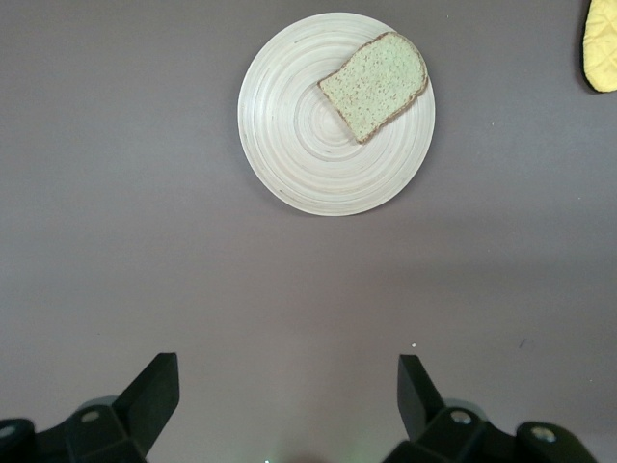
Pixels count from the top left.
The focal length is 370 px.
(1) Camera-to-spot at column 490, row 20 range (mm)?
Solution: Approx. 574 mm.
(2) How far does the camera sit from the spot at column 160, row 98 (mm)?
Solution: Approx. 620 mm.
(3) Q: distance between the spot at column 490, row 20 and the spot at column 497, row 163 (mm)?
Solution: Approx. 219 mm.
